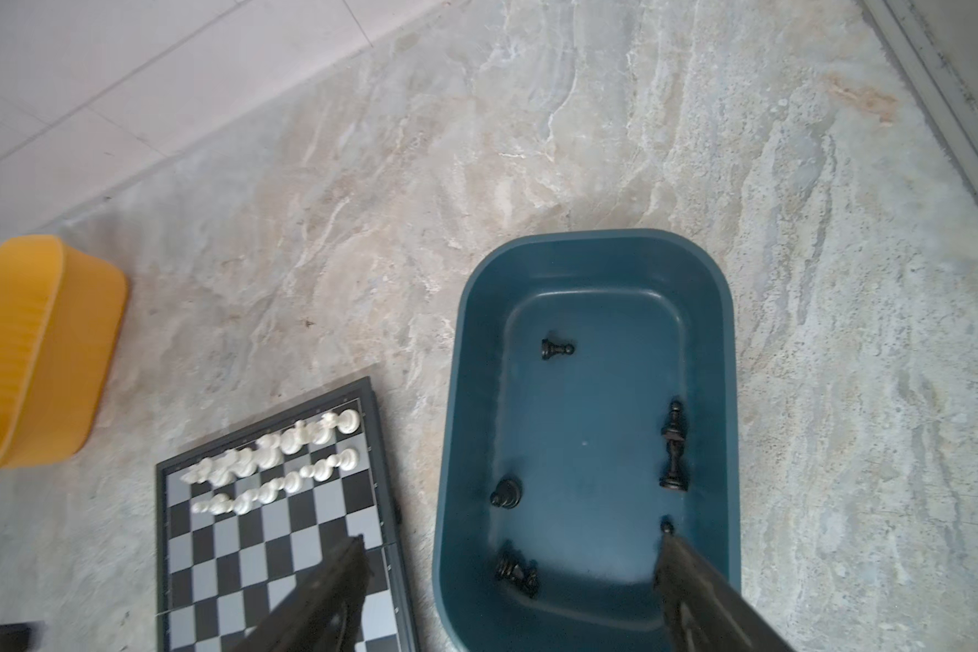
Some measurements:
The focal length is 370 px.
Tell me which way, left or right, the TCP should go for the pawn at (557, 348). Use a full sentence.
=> The lateral correction needed for the pawn at (557, 348) is to the right.
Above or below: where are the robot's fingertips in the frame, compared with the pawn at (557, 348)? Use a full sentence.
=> In the frame, the robot's fingertips are below the pawn at (557, 348).
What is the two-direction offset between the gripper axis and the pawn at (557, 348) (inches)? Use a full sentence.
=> To center the pawn at (557, 348) on the tool axis, the gripper moves 1.5in right and 1.7in down.
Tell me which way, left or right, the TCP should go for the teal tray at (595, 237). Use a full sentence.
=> The lateral correction needed for the teal tray at (595, 237) is to the right.
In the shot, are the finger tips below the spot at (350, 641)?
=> No.
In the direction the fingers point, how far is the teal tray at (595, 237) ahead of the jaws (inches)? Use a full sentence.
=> Ignoring sideways offset, the teal tray at (595, 237) is ahead of the fingertips along the approach axis by 6.9in.
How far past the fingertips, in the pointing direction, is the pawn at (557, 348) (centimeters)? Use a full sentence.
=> Along the gripper's pointing direction, the pawn at (557, 348) lies ahead of the fingertips by 19.2cm.
